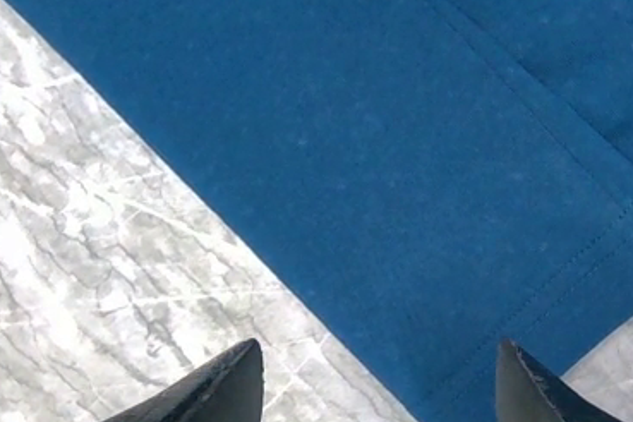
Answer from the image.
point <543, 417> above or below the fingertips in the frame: below
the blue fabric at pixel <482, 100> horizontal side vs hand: right
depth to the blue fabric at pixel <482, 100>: 19 centimeters
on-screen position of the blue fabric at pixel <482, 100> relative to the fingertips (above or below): above
